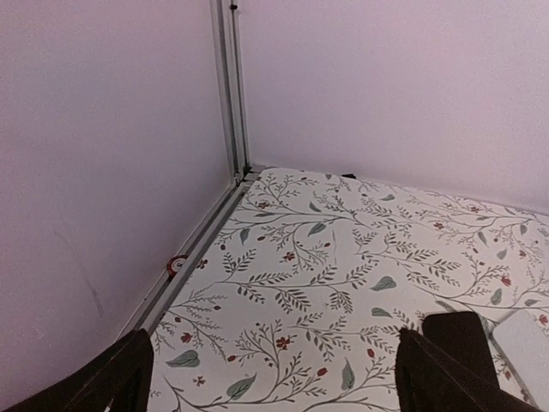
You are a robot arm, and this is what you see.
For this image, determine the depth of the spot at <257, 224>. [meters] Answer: ~0.399 metres
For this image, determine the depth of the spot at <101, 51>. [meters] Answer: ~0.222 metres
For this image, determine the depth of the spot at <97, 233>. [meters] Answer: ~0.268 metres
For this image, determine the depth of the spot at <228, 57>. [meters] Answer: ~0.419 metres
